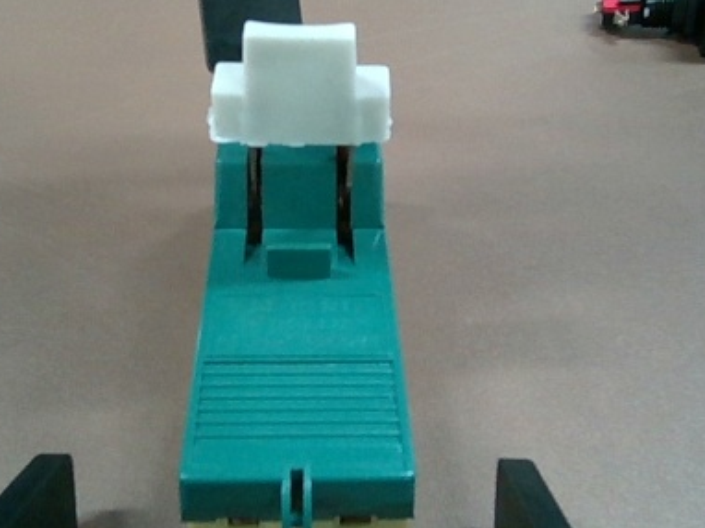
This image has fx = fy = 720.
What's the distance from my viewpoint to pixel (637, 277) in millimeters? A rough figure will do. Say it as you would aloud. Two hundred sixteen millimetres.
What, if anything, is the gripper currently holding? Nothing
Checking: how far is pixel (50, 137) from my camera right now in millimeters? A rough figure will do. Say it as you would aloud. Two hundred sixty-two millimetres.
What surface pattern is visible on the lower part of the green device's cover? It has a series of parallel horizontal ridges.
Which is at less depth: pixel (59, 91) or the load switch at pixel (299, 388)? The load switch at pixel (299, 388).
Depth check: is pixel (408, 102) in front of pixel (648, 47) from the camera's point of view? Yes.
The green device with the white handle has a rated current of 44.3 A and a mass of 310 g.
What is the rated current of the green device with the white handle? 44.3 A
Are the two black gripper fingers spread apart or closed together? The two gripper fingers are spread apart.
